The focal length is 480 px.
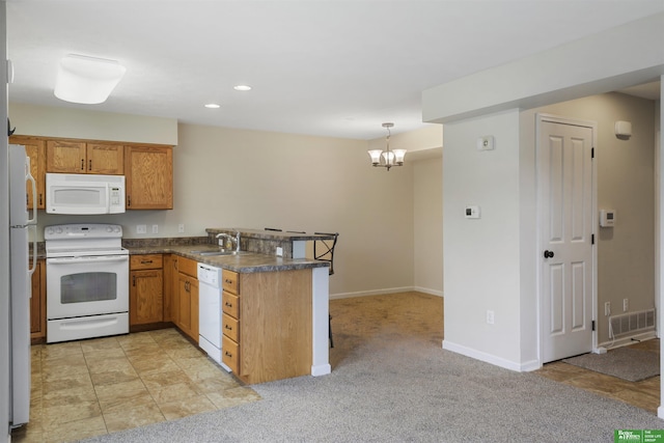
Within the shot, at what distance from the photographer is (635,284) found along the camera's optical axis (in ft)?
15.6

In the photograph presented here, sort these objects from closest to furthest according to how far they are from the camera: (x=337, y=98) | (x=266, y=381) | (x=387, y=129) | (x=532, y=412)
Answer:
(x=532, y=412) < (x=266, y=381) < (x=337, y=98) < (x=387, y=129)

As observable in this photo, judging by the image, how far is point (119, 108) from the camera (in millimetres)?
4973

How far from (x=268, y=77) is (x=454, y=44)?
1.53 meters

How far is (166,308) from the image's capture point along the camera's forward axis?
524cm

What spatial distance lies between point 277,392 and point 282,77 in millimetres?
2447

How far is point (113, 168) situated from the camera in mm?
5172

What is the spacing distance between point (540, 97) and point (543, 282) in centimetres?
151

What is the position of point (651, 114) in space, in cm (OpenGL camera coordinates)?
(327, 110, -490)

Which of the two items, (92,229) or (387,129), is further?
(387,129)

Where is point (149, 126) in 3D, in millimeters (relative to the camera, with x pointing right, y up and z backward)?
(-2043, 1071, -5363)

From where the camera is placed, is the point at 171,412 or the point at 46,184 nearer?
the point at 171,412

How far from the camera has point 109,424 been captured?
2854mm

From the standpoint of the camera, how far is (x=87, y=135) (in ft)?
16.6

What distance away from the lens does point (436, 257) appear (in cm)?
726

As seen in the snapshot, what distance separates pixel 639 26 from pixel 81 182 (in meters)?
4.95

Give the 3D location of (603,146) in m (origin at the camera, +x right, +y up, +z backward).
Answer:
(2.53, 0.70, -4.46)

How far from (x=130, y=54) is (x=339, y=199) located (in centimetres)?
402

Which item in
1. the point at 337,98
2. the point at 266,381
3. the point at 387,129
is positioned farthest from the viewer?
the point at 387,129

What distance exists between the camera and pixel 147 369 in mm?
3865

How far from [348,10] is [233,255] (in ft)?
8.42

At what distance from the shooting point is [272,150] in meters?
6.45

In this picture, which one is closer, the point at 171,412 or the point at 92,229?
the point at 171,412
